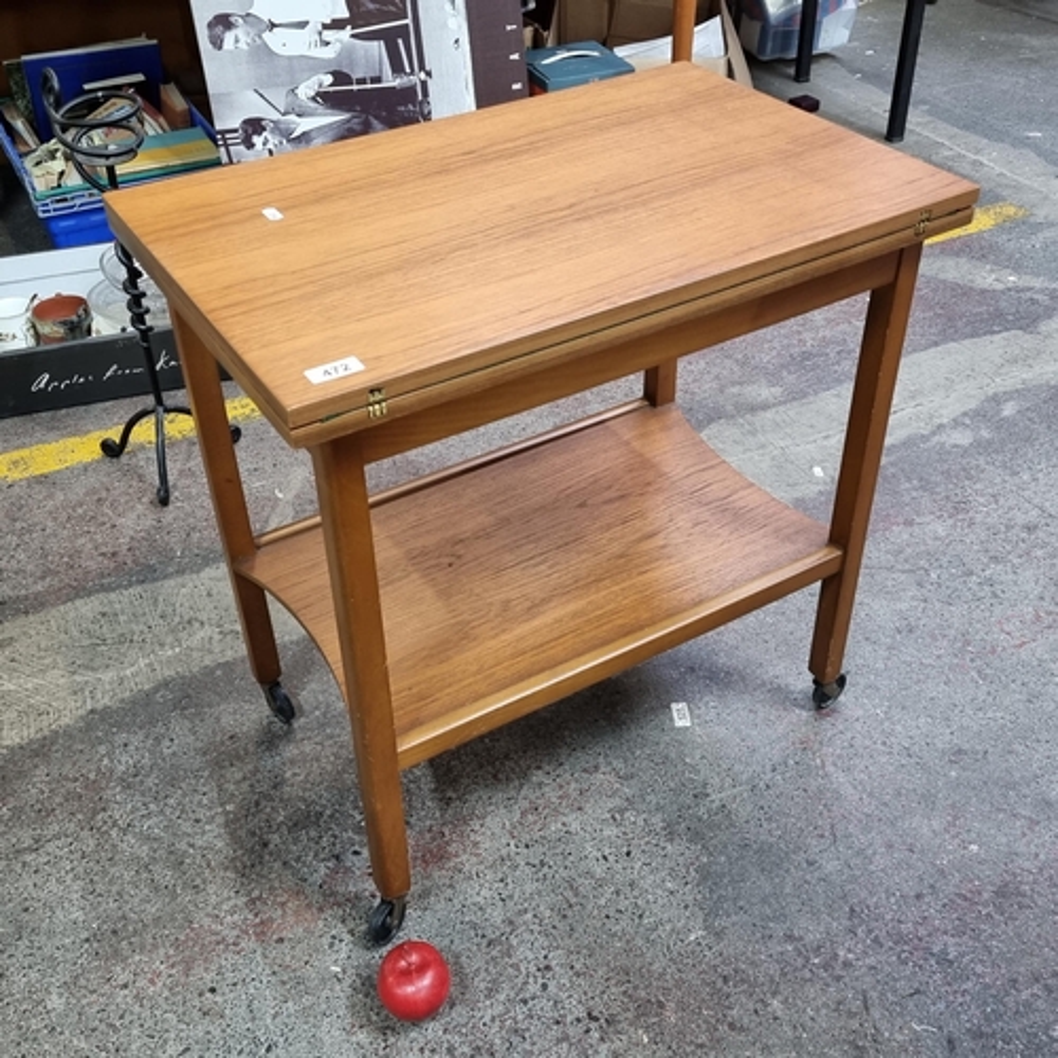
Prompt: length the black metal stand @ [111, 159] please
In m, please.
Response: 0.56 m.

